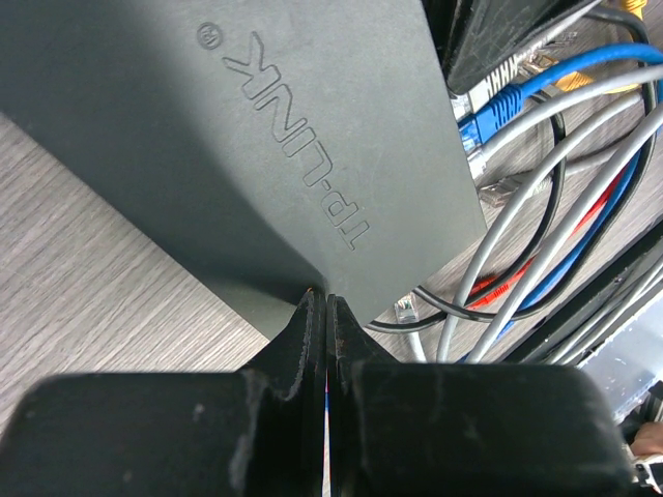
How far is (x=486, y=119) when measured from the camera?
0.15 metres

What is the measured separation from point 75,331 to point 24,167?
6.4 centimetres

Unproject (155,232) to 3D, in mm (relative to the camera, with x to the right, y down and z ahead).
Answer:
(-51, -5, 116)

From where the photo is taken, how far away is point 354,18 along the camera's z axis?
0.344 feet

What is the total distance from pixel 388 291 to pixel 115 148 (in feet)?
0.35

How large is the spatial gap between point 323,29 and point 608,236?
1.020 ft

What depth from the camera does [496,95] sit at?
5.90 inches

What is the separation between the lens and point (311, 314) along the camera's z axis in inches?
4.80

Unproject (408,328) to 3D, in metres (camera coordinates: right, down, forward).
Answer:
(0.041, 0.042, 0.221)

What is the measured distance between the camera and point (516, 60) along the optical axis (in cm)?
14.5

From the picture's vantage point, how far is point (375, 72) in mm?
114

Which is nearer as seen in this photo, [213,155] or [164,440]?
[164,440]

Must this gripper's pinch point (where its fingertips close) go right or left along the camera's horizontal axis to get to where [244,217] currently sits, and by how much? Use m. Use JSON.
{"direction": "left", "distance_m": 0.023}

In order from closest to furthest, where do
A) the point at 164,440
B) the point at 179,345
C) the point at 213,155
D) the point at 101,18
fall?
the point at 164,440
the point at 101,18
the point at 213,155
the point at 179,345

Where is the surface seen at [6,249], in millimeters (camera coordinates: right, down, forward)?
(-100, -1, 123)

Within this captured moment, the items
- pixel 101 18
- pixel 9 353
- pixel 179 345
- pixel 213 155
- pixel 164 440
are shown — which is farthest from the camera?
pixel 179 345

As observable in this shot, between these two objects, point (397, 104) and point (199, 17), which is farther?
point (397, 104)

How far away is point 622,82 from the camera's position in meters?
0.18

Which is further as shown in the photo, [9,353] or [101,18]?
[9,353]

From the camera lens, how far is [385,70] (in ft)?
0.38

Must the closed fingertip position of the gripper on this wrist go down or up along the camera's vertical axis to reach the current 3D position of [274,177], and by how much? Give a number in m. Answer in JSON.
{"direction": "up", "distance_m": 0.040}

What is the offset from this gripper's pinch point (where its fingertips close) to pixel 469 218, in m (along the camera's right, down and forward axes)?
(0.057, -0.031, 0.010)

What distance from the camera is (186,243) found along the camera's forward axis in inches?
4.76

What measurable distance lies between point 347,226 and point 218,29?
7.0cm

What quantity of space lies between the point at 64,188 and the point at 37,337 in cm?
5.8

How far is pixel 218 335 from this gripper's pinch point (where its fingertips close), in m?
0.06

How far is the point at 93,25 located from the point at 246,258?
72 mm
